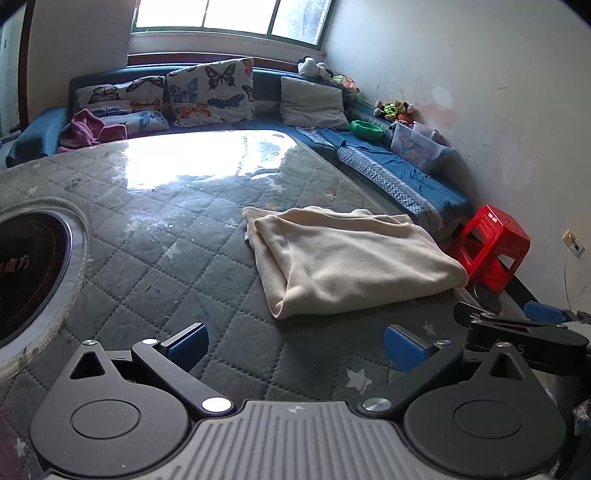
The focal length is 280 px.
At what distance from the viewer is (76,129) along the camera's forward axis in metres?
0.936

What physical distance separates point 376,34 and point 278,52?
3.334 ft

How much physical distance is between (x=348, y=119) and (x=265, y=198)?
2221mm

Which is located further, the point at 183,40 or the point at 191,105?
the point at 183,40

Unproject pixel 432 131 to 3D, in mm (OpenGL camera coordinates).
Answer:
(976, 922, -1648)

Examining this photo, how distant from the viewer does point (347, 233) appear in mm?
351

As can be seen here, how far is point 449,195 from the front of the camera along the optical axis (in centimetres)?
156.9

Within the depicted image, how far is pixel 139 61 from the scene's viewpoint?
4.599 feet

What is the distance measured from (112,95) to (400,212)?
1.866m

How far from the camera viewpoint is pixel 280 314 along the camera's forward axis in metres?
0.245

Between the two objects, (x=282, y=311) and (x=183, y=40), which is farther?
(x=183, y=40)

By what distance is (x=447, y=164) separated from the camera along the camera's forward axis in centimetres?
182.4

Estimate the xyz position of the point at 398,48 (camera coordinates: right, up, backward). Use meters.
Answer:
(0.902, 1.874, -1.772)

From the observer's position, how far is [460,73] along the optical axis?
1447mm

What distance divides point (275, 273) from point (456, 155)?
2.069 metres

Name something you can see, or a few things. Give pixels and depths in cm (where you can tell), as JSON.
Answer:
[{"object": "folded cream garment", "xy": [351, 260], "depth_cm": 30.8}, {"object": "round dark inset", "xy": [30, 273]}, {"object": "quilted grey table", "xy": [155, 266], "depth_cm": 26.5}]

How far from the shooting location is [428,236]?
15.17 inches

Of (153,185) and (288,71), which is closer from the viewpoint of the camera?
(153,185)
